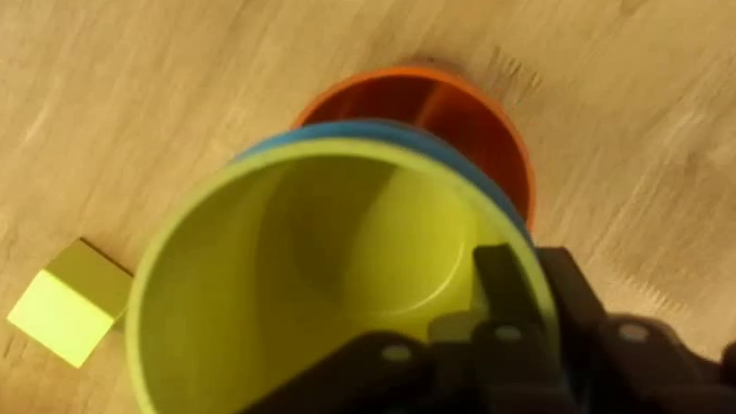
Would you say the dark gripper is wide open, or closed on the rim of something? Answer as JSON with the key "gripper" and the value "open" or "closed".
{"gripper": "closed"}
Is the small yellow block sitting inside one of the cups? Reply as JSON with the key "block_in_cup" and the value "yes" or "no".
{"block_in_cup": "no"}
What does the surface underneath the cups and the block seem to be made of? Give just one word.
wood
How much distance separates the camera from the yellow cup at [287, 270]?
219 mm.
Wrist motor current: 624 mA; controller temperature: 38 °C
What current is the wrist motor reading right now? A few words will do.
It reads 624 mA
